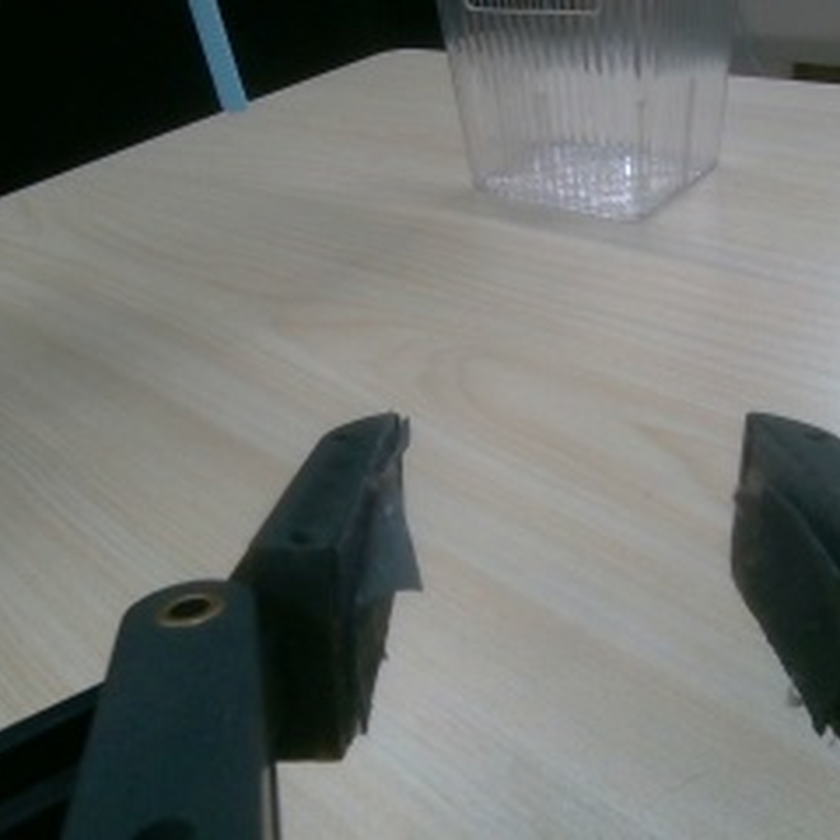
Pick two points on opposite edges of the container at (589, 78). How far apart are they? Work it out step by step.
True size ≈ 12.2 cm
Edge pixels: (460, 110), (722, 110)
Apparent size = 722 - 460 = 262 px
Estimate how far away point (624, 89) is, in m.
0.30
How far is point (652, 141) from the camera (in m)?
0.32
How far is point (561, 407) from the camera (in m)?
0.24
